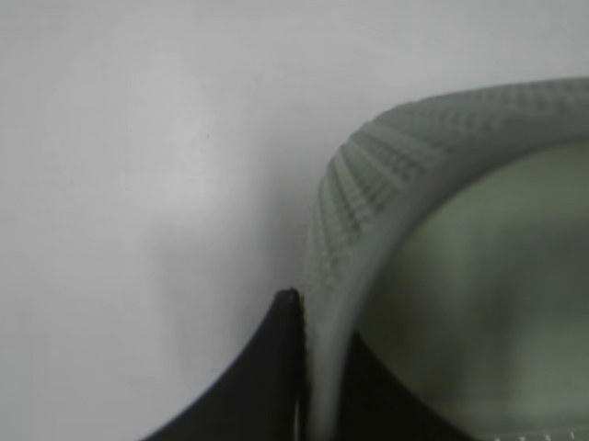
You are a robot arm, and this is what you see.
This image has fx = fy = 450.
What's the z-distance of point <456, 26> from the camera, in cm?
20.1 centimetres
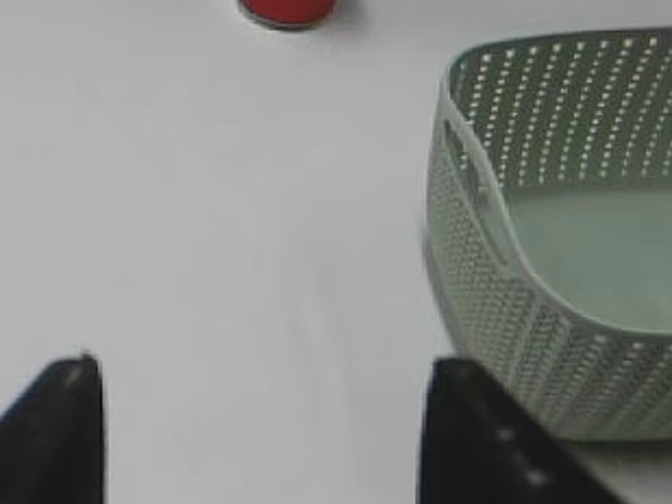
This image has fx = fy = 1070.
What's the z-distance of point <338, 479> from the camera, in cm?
38.7 centimetres
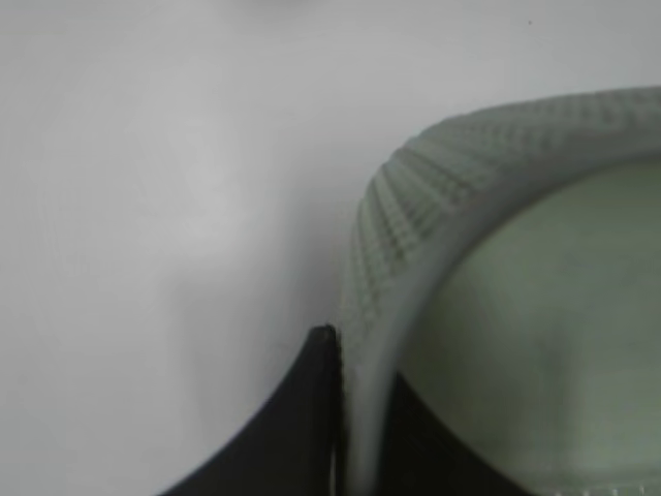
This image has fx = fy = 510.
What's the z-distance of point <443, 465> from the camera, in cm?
6.8 centimetres
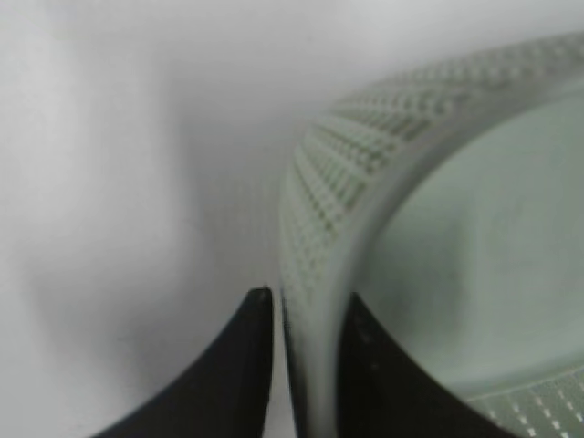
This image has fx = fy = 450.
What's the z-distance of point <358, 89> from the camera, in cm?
12.7 centimetres
